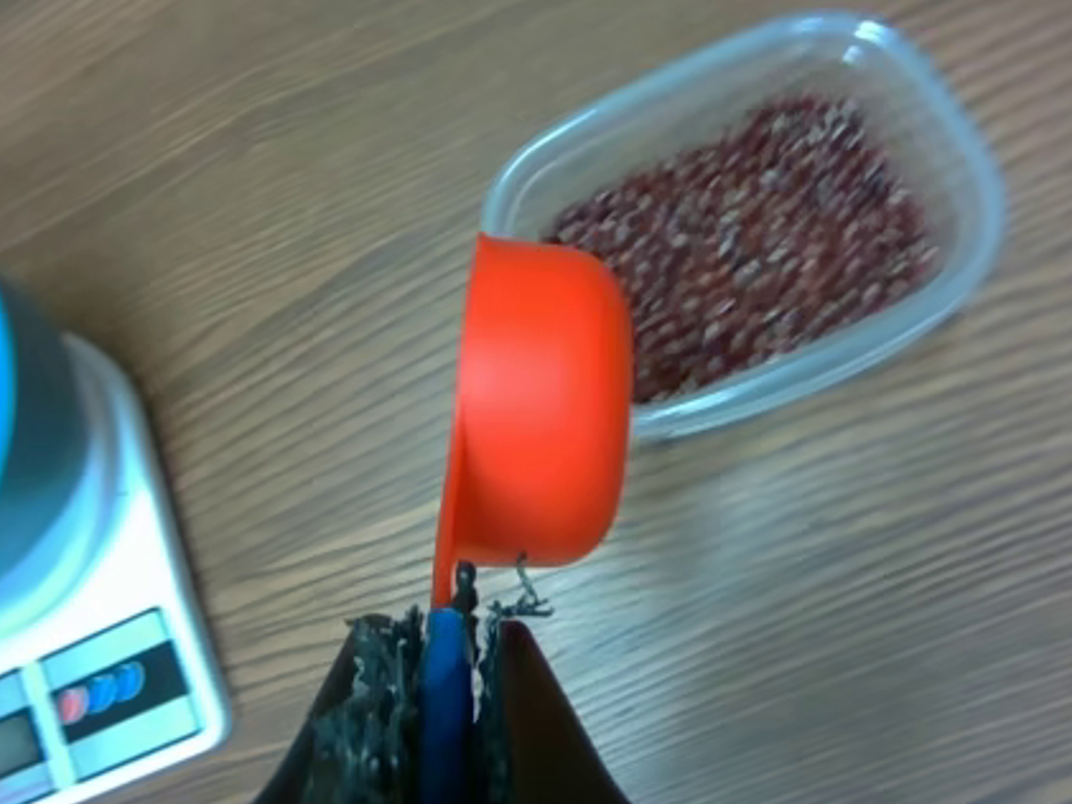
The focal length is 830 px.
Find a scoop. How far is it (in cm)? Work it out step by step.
Position in the image: (546, 347)
Edges: (523, 556), (561, 248)
Span in pixels = √((561 - 523)² + (556 - 248)²) = 310 px
Actual span ≈ 5.2 cm
Depth = focal length × actual span / span in pixels = 830 × 5.2 / 310 = 13.9 cm
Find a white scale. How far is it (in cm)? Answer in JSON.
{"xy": [54, 693], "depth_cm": 35.5}
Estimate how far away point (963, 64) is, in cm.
33.6
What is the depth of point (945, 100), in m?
0.262
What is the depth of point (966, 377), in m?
0.310
